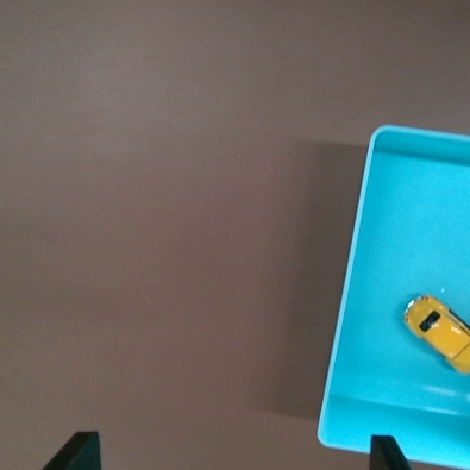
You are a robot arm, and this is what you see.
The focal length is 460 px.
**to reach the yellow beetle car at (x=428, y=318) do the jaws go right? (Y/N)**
Y

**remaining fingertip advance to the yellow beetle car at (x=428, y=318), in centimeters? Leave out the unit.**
34

